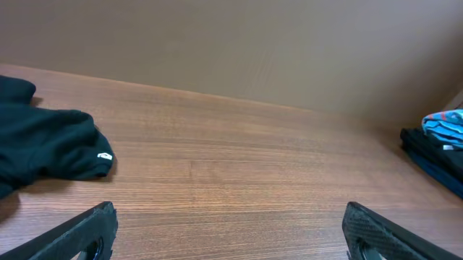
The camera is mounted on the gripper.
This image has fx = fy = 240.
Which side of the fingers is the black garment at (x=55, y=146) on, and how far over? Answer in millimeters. 212 mm left or so.
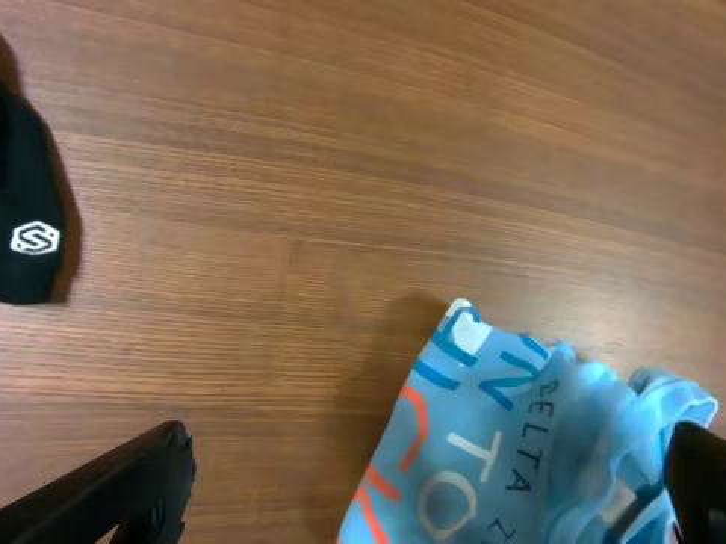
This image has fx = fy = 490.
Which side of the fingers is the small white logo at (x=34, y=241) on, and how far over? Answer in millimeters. 193 mm left or so.
